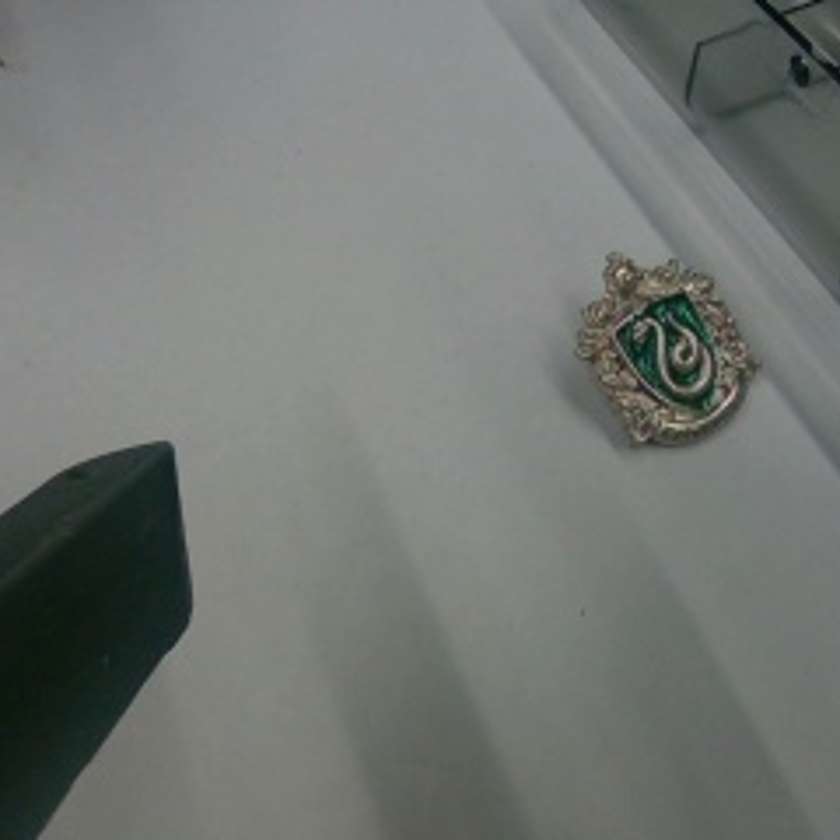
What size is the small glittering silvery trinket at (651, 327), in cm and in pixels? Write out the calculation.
Actual size ≈ 3.9 cm
Endpoints: (609, 260), (713, 426)
Size in the image = sqrt((713 - 609)^2 + (426 - 260)^2) = 196 px
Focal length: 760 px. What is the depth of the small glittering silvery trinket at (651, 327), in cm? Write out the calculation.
Depth = focal length * actual size / size in the image = 760 * 3.9 / 196 = 15.1 cm
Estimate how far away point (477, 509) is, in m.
0.147
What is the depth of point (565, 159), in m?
0.187
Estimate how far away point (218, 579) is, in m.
0.143
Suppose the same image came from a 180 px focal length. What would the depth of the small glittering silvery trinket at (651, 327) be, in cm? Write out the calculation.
Depth = focal length * actual size / size in the image = 180 * 3.9 / 196 = 3.6 cm
